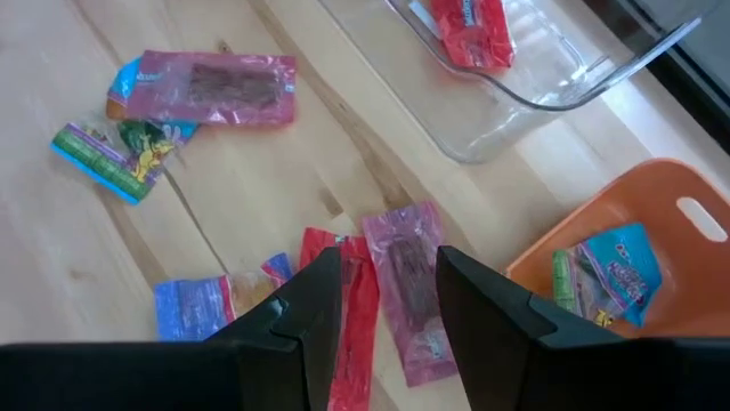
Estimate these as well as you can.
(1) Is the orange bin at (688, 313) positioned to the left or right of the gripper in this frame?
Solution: right
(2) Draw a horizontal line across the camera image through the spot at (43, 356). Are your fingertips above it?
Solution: yes
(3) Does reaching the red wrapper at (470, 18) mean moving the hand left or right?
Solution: right
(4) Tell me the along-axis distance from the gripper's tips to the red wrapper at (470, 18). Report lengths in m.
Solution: around 0.22 metres
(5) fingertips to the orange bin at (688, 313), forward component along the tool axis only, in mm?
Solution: around 100 millimetres
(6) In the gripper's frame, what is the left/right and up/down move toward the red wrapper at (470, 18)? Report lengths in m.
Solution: 0.07 metres right, 0.09 metres up
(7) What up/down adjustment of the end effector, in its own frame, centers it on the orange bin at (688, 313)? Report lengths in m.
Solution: 0.09 metres down
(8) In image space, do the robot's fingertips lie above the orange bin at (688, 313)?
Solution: yes
